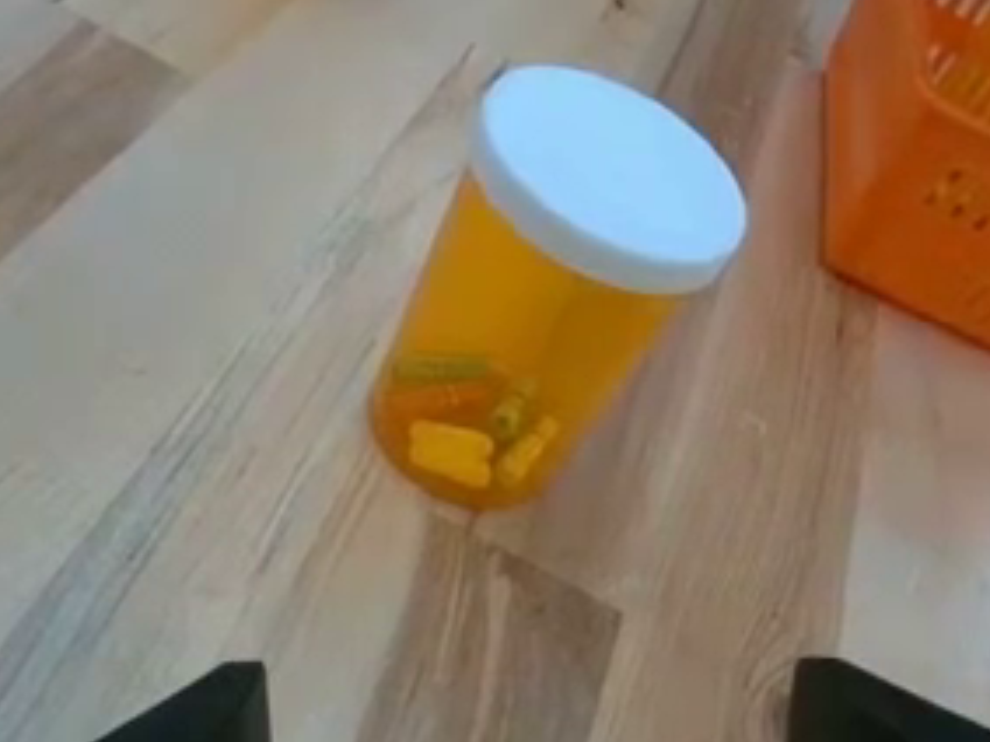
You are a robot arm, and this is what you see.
Estimate the actual length of the pill bottle at (596,218). 0.076 metres
Would the pill bottle at (596,218) make it through a 0.021 metres-wide passage? (Y/N) N
